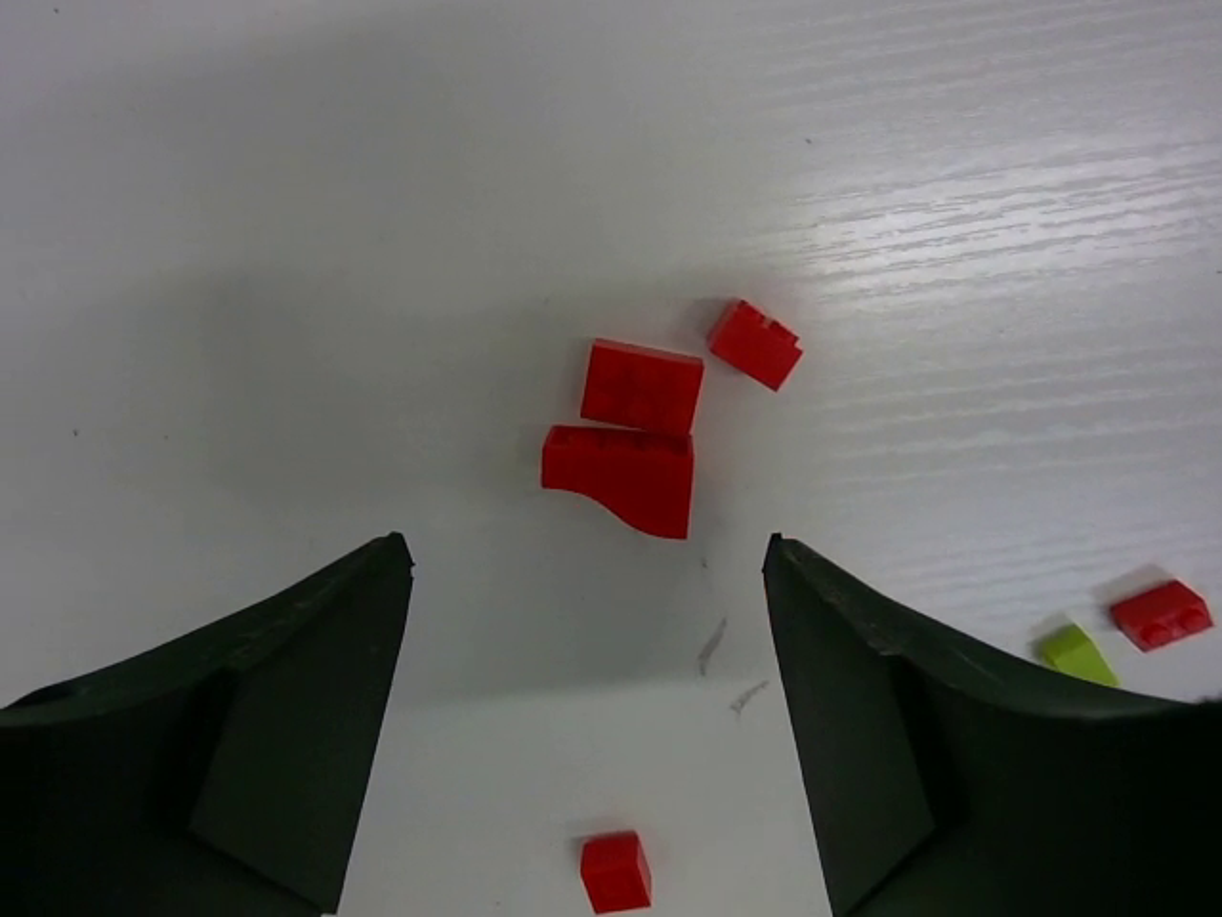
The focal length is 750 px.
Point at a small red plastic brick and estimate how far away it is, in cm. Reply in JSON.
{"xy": [757, 344], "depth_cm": 14.8}
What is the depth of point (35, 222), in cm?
16.1
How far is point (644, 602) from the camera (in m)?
0.182
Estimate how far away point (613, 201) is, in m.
0.152
